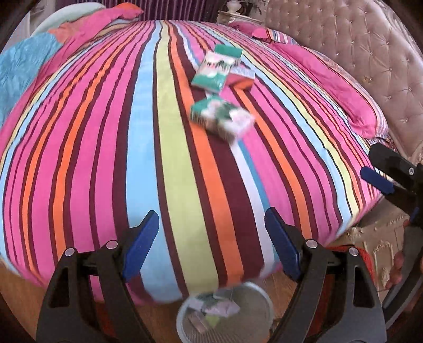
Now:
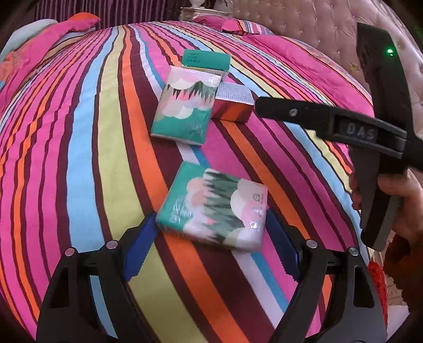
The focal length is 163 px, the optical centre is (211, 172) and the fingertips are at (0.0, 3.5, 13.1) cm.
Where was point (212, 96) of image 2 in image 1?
[228, 68]
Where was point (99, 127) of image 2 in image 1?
[157, 78]
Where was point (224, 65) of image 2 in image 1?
[238, 54]
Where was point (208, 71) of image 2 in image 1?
[228, 57]
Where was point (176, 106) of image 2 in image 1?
[208, 70]
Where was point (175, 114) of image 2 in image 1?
[206, 74]
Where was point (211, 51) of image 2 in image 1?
[233, 47]
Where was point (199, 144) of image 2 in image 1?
[218, 92]
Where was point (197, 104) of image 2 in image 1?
[219, 70]
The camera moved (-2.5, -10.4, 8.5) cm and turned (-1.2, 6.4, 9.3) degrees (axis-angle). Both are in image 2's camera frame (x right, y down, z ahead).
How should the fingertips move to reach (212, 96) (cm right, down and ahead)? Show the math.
In image 1: (228, 68)
Lens distortion: too large to triangulate
Estimated depth ≈ 13.5 cm
Right of the camera ≈ 0.1 cm
Down from the camera ≈ -6.9 cm
Offset = (right, down, depth) - fingertips = (0.1, -6.9, 13.5) - (0.0, 3.5, 13.1) = (0.1, -10.4, 0.4) cm
Between the fingers? no
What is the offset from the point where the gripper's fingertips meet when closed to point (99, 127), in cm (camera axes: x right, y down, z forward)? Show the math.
In image 1: (157, 78)
Lens distortion: too large to triangulate
Estimated depth ≈ 14.3 cm
Right of the camera ≈ -12.3 cm
Down from the camera ≈ -5.0 cm
Offset = (right, down, depth) - fingertips = (-12.3, -5.0, 14.3) - (0.0, 3.5, 13.1) = (-12.3, -8.5, 1.2) cm
Between the fingers? no
